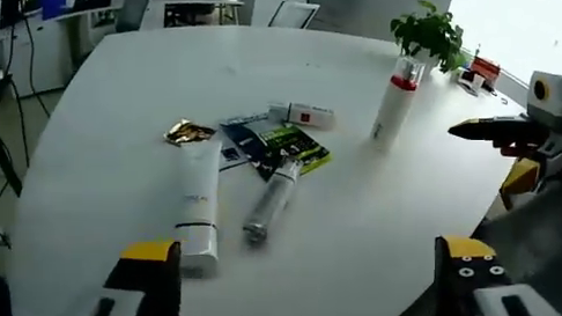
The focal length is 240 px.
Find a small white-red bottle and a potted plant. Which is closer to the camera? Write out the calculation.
Small white-red bottle: pixel (402, 85), depth: about 36.0 cm
Potted plant: pixel (431, 32), depth: about 92.1 cm
Comparison: 36.0 < 92.1
Closer to the camera: small white-red bottle
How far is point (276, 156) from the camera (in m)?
0.346
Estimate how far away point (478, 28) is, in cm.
191.3
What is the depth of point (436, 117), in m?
0.628
